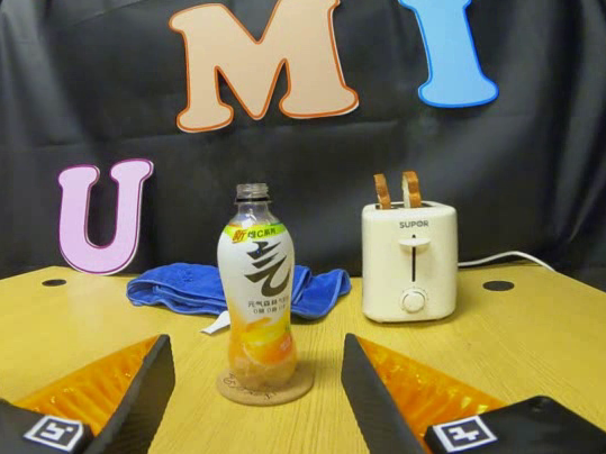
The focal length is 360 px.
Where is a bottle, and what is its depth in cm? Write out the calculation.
Pixel: (252, 248)
Edges: (223, 287), (292, 285)
Apparent size = sqrt((292 - 223)**2 + (287 - 285)**2) = 69 px
Physical size ~ 5.7 cm
Distance from the camera = focal length * physical size / apparent size = 360 * 5.7 / 69 = 29.7 cm
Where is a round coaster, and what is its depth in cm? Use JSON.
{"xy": [282, 395], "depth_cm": 28.2}
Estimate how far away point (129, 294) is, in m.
0.579
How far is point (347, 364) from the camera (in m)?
0.140
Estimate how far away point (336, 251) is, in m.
0.741
